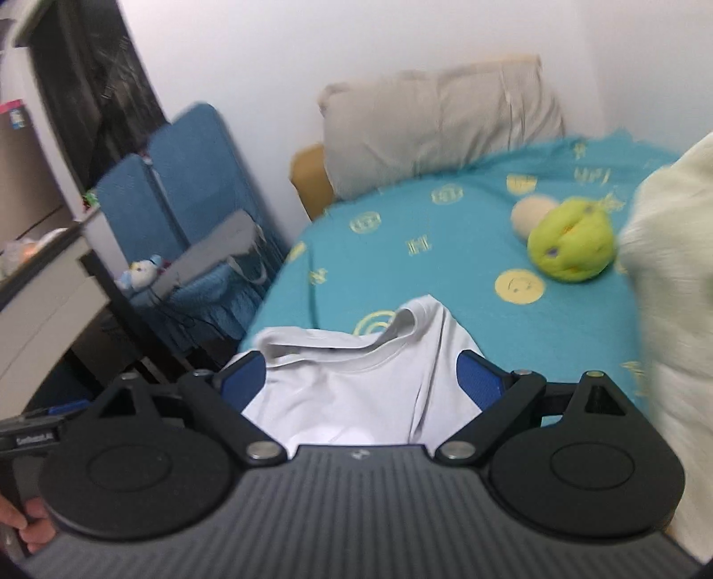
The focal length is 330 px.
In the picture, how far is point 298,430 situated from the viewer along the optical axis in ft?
1.01

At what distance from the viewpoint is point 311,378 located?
362 millimetres

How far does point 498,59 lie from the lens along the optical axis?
71.8 centimetres

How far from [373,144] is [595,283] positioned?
0.64 metres

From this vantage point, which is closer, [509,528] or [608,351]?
[509,528]

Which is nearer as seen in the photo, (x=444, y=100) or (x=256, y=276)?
(x=444, y=100)

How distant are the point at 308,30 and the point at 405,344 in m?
0.98

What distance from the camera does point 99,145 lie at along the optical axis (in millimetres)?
1151

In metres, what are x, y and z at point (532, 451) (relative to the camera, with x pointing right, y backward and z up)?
(0.033, -0.052, -0.034)

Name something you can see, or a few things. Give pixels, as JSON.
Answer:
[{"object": "pale blanket", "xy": [669, 290]}]

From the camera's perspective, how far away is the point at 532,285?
39.4cm

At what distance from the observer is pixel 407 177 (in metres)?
0.83

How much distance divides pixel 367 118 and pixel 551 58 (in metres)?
0.65

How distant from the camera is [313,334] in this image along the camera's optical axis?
0.41 metres

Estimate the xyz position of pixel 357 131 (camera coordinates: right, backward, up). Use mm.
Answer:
(-16, -819, 384)

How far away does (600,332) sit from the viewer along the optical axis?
0.30 meters

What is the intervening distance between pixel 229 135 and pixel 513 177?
94.6 cm

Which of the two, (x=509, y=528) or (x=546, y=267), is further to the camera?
(x=546, y=267)
